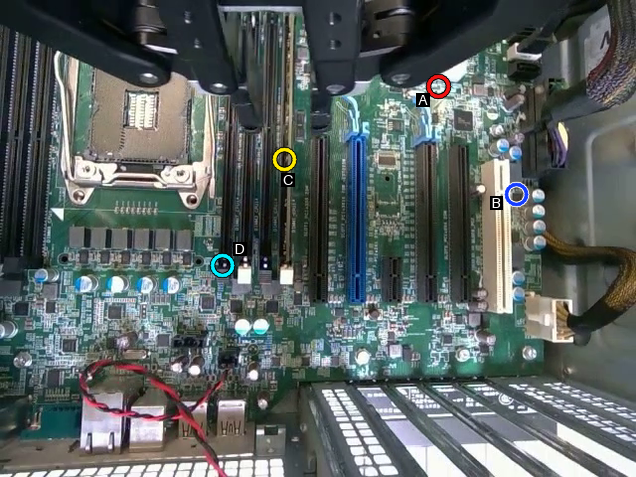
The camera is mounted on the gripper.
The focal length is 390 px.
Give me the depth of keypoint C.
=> ~21.5 centimetres
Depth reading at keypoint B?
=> ~23.5 centimetres
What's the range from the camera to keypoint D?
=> ~19.2 centimetres
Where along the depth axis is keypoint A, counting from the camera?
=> ~23.4 centimetres
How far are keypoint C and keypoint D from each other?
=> ~6.7 centimetres
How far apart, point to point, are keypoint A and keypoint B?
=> ~8.0 centimetres
